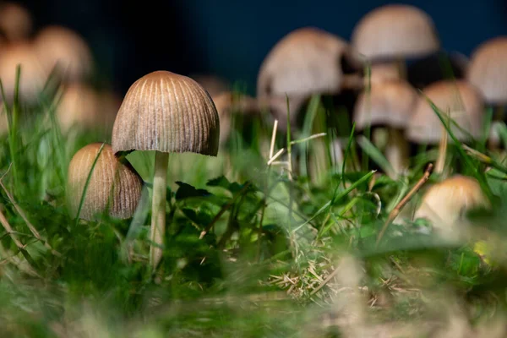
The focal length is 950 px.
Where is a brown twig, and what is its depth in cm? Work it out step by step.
Location: (405, 201)
Endpoints: (377, 244), (433, 165)
Span in the image = √((433 - 377)² + (244 - 165)²) = 97 px
True span ≈ 2.7 cm
Distance = focal length · true span / span in the image = 950 · 2.7 / 97 = 26.4 cm
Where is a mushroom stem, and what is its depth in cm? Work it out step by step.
Location: (158, 208)
Endpoints: (154, 269), (161, 152)
Span in the image = √((161 - 154)² + (269 - 152)²) = 117 px
True span ≈ 3.2 cm
Distance = focal length · true span / span in the image = 950 · 3.2 / 117 = 26.0 cm
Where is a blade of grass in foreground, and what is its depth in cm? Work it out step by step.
Location: (87, 183)
Endpoints: (75, 225), (103, 142)
Span in the image = √((103 - 75)² + (225 - 142)²) = 88 px
True span ≈ 2.4 cm
Distance = focal length · true span / span in the image = 950 · 2.4 / 88 = 25.9 cm
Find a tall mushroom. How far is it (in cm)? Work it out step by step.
Location: (165, 132)
Endpoints: (153, 267), (171, 73)
Span in the image = √((171 - 153)² + (267 - 73)²) = 195 px
True span ≈ 5.3 cm
Distance = focal length · true span / span in the image = 950 · 5.3 / 195 = 25.8 cm
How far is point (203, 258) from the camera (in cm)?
26.3
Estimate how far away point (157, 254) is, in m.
0.262
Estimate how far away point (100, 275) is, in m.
0.237
